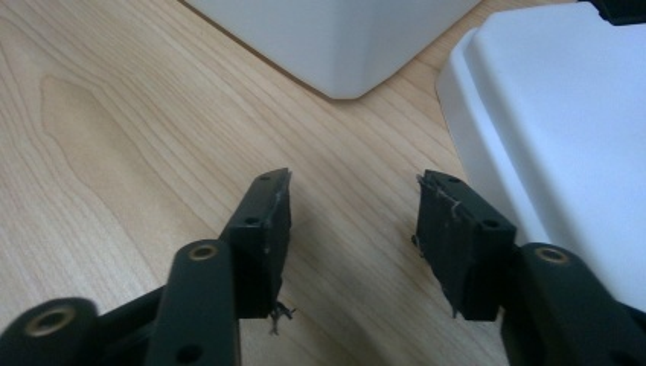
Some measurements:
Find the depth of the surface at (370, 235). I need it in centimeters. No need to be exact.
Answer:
11 centimetres.
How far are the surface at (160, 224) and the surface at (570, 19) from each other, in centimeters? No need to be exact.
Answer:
16 centimetres.
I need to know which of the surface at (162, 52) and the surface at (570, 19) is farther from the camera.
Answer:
The surface at (162, 52).
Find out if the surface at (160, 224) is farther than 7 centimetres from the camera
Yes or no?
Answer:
Yes.
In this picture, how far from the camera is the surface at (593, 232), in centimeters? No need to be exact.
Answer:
8 centimetres.
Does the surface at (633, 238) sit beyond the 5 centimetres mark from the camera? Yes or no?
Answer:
Yes.
